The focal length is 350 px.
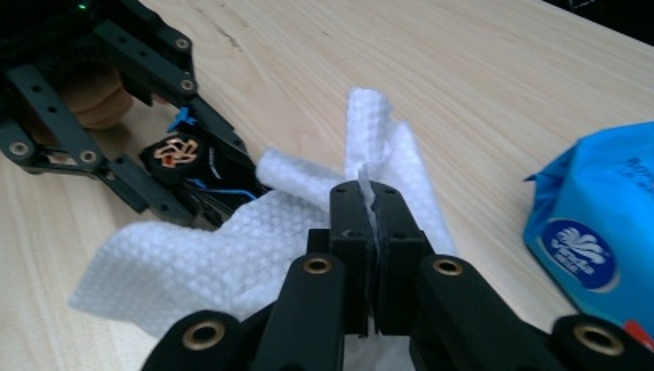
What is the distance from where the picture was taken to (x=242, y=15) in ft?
1.153

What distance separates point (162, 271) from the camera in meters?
0.106

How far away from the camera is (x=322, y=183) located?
111 millimetres

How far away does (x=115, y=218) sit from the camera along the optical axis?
194mm

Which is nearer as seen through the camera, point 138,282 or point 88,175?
point 138,282

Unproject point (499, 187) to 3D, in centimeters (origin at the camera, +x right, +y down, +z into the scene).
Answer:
(10.8, 0.2, 21.6)

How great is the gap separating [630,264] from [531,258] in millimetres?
52

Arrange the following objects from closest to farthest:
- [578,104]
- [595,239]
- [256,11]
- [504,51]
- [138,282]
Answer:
1. [138,282]
2. [595,239]
3. [578,104]
4. [504,51]
5. [256,11]

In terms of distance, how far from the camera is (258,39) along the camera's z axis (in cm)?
32.2

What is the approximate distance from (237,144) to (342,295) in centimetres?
12.0

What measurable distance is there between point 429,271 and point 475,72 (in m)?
0.278

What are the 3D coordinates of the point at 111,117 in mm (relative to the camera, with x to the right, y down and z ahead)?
(-134, -42, 214)

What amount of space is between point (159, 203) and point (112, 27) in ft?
0.281

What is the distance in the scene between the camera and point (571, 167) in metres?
0.155

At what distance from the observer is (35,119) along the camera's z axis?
0.469 feet

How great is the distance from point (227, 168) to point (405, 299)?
11.1 cm

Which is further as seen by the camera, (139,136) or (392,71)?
(392,71)

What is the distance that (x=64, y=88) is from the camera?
17.5cm

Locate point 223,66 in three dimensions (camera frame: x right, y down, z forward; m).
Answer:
(-0.087, -0.100, 0.291)

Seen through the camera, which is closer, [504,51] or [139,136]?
[139,136]

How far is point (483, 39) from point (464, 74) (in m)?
0.071

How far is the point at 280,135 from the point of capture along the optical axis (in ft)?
0.788

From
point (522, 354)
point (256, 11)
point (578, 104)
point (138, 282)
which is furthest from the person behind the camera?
point (256, 11)
